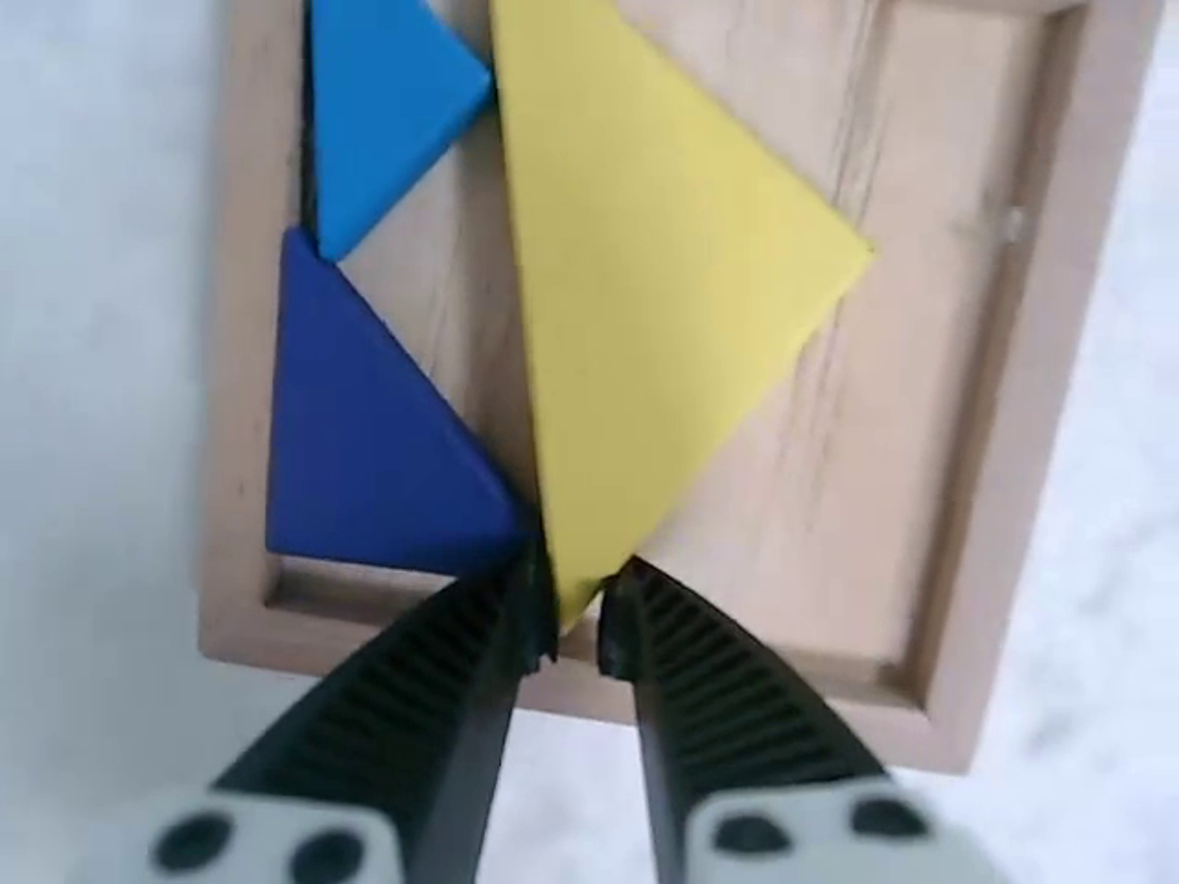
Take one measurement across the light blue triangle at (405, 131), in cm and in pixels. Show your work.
True size ≈ 2.3 cm
Edges: (306, 131), (463, 131)
Size in the image = 463 − 306 = 157 px
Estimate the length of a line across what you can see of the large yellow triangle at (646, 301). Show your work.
True size ≈ 4.9 cm
Edges: (522, 315), (857, 279)
Size in the image = √((857 − 522)² + (315 − 279)²) = 337 px
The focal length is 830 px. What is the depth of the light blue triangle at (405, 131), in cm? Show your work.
Depth = focal length × true size ÷ size in the image = 830 × 2.3 ÷ 157 = 12.2 cm
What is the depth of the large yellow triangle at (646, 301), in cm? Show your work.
Depth = focal length × true size ÷ size in the image = 830 × 4.9 ÷ 337 = 12.1 cm
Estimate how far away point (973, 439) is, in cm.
12.4
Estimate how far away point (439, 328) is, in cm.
12.9
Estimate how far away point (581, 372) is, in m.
0.124
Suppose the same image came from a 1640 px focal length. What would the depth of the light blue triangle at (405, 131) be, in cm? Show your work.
Depth = focal length × true size ÷ size in the image = 1640 × 2.3 ÷ 157 = 24.0 cm
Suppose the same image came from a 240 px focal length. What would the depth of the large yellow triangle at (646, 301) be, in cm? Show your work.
Depth = focal length × true size ÷ size in the image = 240 × 4.9 ÷ 337 = 3.5 cm
